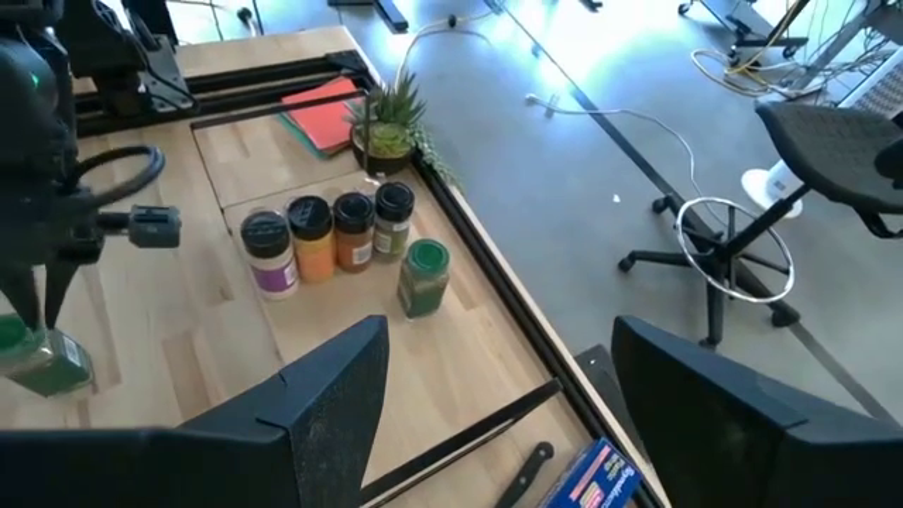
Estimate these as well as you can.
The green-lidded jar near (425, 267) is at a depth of 47 cm.
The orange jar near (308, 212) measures 4 cm across.
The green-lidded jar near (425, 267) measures 5 cm across.
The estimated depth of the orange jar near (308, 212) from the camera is 47 cm.
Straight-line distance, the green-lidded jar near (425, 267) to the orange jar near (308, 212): 13 cm.
